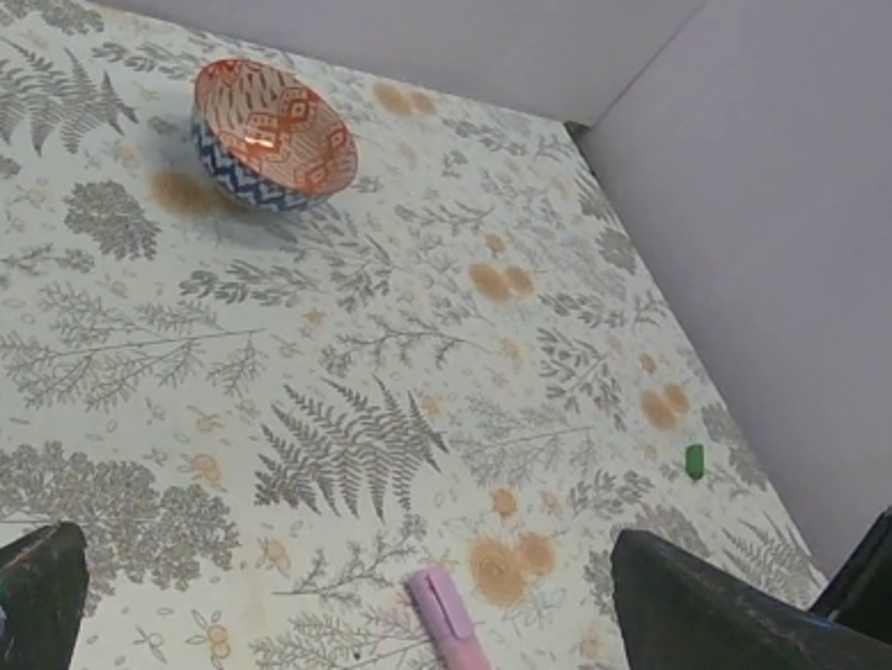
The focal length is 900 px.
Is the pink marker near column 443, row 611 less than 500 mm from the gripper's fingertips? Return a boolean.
True

